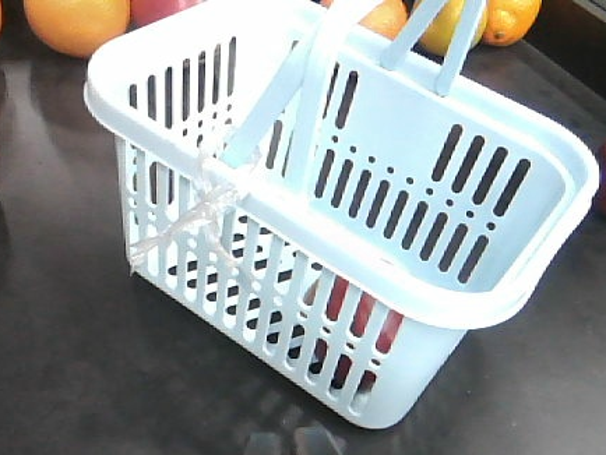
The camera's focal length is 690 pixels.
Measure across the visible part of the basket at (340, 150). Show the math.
Real span ≈ 25.1 cm
Edge pixels: (178, 300), (472, 30)
Apparent span = √((472 - 178)² + (300 - 30)²) = 399 px
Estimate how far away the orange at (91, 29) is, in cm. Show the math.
Real span ≈ 8.4 cm
Edge pixels: (31, 29), (126, 29)
Apparent span = 126 - 31 = 95 px
Distance = focal length × real span / apparent span = 690 × 8.4 / 95 = 61.0 cm
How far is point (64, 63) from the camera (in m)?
0.660
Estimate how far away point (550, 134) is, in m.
0.429
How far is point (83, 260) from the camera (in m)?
0.499
